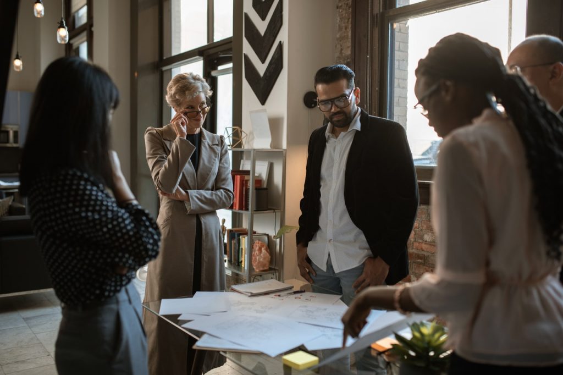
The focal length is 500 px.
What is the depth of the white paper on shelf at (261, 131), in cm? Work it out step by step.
Edges: (258, 109), (262, 148)
Real size ≈ 33.3 cm
Apparent size = √((262 − 258)² + (148 − 109)²) = 39 px
Distance from the camera = focal length × real size / apparent size = 500 × 33.3 / 39 = 426.9 cm
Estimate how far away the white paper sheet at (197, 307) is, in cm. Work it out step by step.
Edges: (160, 306), (226, 305)
Real size ≈ 24.6 cm
Apparent size = √((226 − 160)² + (306 − 305)²) = 66 px
Distance from the camera = focal length × real size / apparent size = 500 × 24.6 / 66 = 186.4 cm
